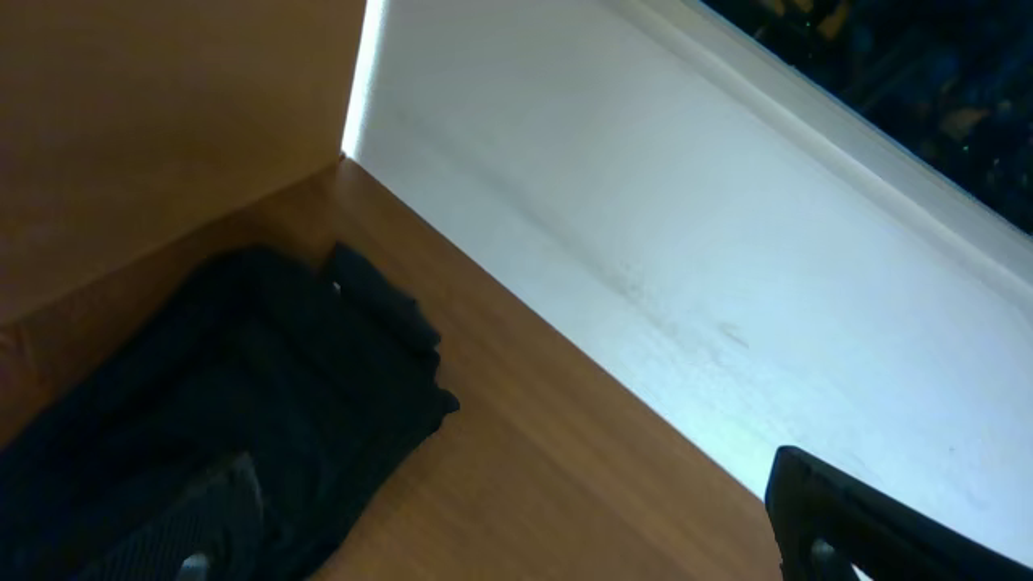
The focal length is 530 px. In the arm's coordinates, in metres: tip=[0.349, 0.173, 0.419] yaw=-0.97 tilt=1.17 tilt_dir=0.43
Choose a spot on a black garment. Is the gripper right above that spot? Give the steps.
Black garment: at (275, 372)
Spot straight below the gripper: below the image
Gap right in the image ~ -0.082 m
Gap up in the image ~ 0.192 m
Image right, in the arm's axes = (cos(yaw), sin(yaw)) = (cos(-0.97), sin(-0.97)) = (0.565, -0.825)
Image up, in the arm's axes = (-sin(yaw), cos(yaw)) = (0.825, 0.565)
Move = gap right * image right + gap up * image up = -0.082 * (0.565, -0.825) + 0.192 * (0.825, 0.565) = (0.112, 0.176) m
Target = tip + move = (0.349, 0.173) + (0.112, 0.176) = (0.461, 0.349) m
Distance to move = sqrt(0.112**2 + 0.176**2) = 0.209 m
Lined up (within 0.02 m)? 0.209 >= 0.02, so no
